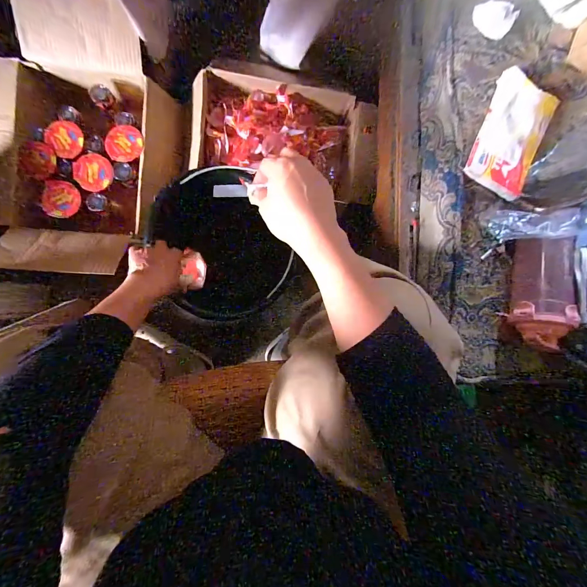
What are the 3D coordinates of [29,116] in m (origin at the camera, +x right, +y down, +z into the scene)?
(-0.520, -0.348, 0.629)

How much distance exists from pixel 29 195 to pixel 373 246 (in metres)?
0.687

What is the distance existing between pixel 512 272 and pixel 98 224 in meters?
0.779

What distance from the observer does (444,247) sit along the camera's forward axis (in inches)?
20.02

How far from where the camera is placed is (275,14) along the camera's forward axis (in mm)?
618

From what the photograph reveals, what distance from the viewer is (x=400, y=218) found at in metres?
0.549

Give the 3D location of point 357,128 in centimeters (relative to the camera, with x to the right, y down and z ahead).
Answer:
(14.2, -36.5, 70.8)

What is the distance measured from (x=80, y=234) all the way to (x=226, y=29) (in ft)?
1.839

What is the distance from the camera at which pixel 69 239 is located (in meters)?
0.609

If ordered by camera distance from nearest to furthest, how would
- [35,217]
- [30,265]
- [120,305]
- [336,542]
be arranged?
[336,542] < [120,305] < [30,265] < [35,217]

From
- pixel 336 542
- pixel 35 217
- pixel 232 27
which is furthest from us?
pixel 232 27

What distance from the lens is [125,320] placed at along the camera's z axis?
1.288 ft

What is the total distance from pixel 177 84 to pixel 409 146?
54.8 centimetres

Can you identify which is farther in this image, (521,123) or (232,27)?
(232,27)

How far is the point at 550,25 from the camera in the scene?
1.730ft

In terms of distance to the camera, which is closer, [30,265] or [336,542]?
[336,542]

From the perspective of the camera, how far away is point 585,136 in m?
0.525

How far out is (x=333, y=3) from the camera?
1.769 ft

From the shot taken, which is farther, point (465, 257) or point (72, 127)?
point (72, 127)

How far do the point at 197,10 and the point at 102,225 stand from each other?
496mm

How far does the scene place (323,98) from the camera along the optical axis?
748 mm

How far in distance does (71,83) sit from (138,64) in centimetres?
13.9

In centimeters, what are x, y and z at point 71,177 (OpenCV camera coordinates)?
(-44.6, -23.3, 64.2)
